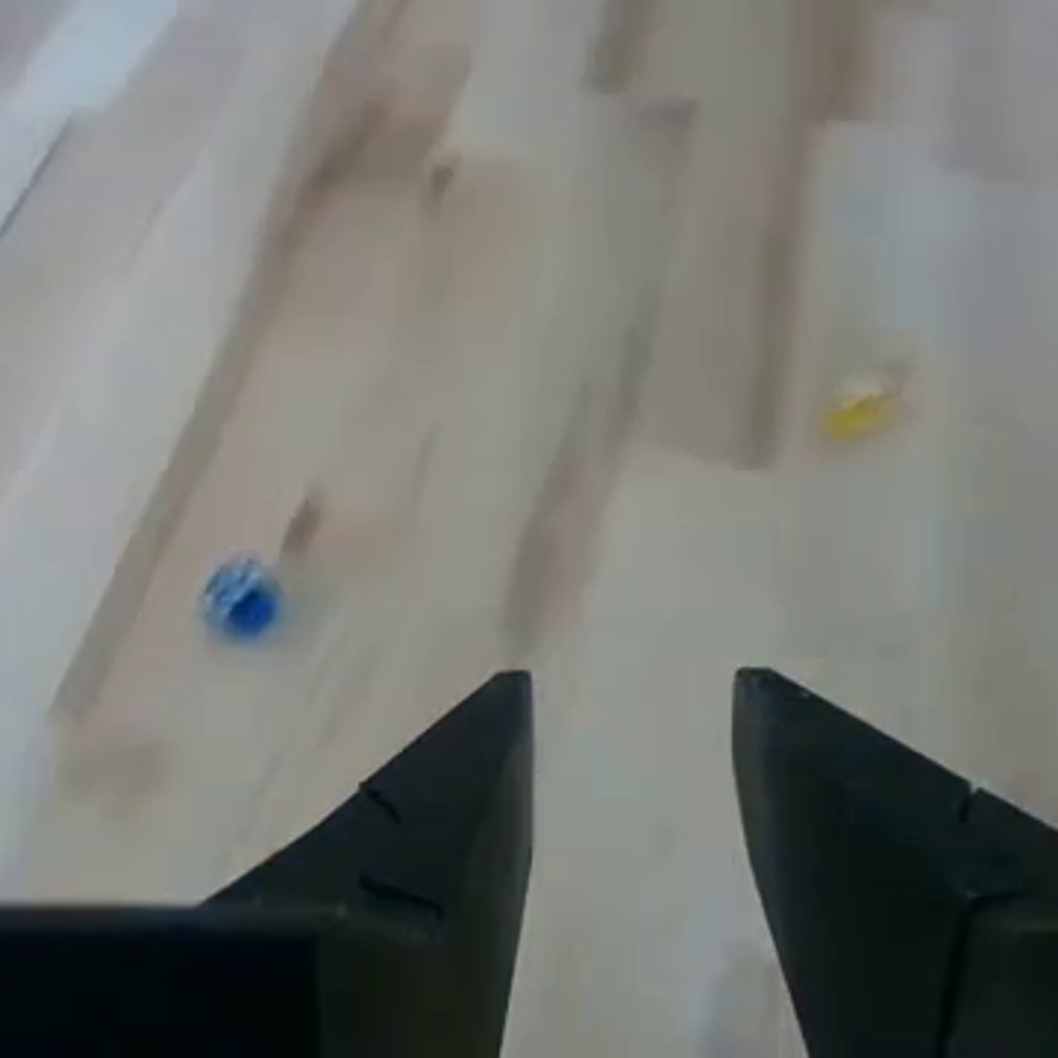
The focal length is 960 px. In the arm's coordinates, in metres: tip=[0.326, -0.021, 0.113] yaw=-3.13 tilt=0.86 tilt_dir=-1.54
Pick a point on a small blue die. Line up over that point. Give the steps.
Small blue die: at (239, 589)
Where the gripper would land: (613, 890)
Offset right in the picture ≈ -0.097 m
Offset up in the picture ≈ 0.075 m
Picture right, in the arm's axes = (cos(yaw), sin(yaw)) = (cos(-3.13), sin(-3.13)) = (-1.000, -0.012)
Picture up, in the arm's axes = (-sin(yaw), cos(yaw)) = (0.012, -1.000)
Move = offset right × picture right + offset up × picture up = -0.097 × (-1.000, -0.012) + 0.075 × (0.012, -1.000) = (0.098, -0.074) m
New position = tip + move = (0.326, -0.021) + (0.098, -0.074) = (0.424, -0.095) m
Distance to move = √(0.098² + (-0.074)²) = 0.123 m
Lined up to begin with (within 0.02 m)? 0.123 ≥ 0.02, so no
